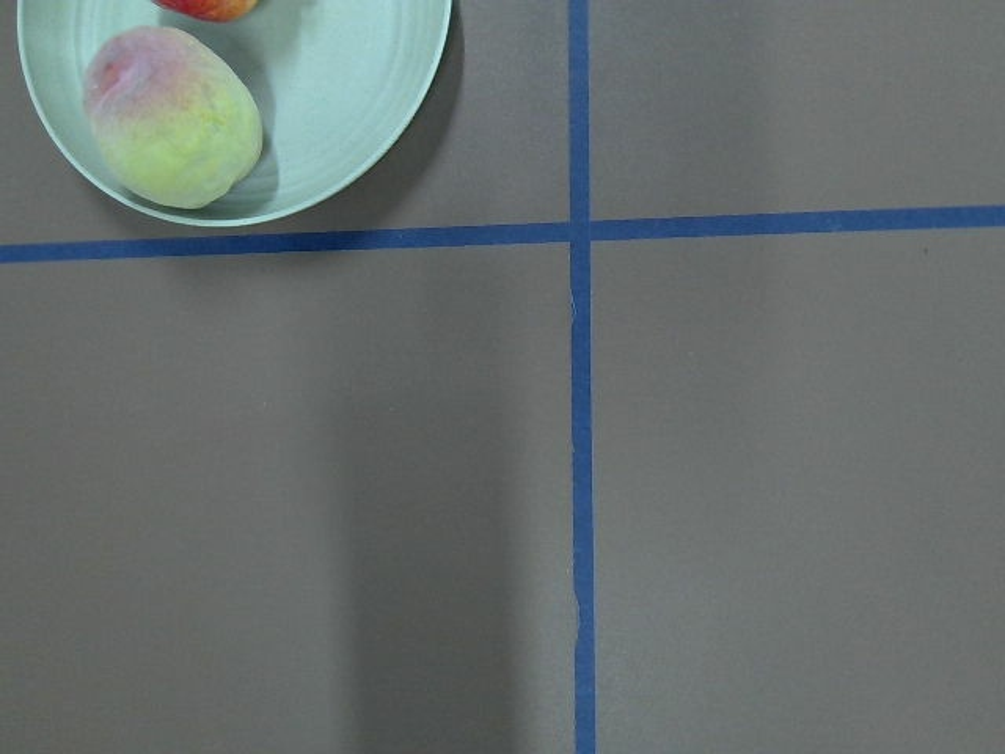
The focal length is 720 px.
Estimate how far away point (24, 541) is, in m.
0.401
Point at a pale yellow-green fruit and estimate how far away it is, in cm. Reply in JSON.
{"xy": [176, 121], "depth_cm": 31.6}
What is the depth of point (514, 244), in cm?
37.0
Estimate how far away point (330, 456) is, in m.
0.381
